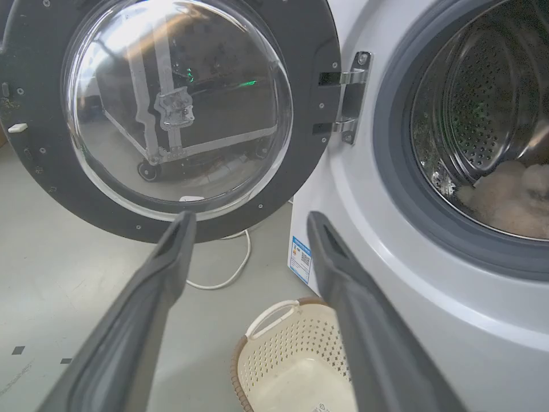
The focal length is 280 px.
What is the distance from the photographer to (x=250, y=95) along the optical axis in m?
0.322

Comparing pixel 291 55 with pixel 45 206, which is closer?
pixel 291 55

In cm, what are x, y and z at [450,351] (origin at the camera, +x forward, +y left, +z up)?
(43.9, -26.3, -21.7)

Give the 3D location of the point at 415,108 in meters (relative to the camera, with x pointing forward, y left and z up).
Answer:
(0.444, -0.212, 0.148)

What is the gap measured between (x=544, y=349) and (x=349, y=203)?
1.014 feet

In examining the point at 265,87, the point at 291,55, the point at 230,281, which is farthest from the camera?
the point at 230,281

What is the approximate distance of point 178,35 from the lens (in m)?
0.292

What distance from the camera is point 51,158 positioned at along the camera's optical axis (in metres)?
0.341

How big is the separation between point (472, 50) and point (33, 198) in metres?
1.495

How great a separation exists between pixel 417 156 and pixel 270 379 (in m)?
0.483

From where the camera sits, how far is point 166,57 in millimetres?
298

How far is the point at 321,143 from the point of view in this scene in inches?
18.28

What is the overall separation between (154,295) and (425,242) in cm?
45.0

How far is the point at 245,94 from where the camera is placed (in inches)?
12.64

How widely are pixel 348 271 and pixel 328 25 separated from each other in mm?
383

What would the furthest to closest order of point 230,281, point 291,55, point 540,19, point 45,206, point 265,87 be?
point 45,206
point 230,281
point 540,19
point 291,55
point 265,87

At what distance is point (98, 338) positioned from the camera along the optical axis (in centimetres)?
5.9

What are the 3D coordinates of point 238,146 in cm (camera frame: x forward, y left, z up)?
(34.9, 4.6, 7.5)

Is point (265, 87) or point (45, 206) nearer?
point (265, 87)

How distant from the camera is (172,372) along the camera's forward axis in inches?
21.36

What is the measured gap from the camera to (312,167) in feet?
1.579

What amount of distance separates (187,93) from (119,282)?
614 mm
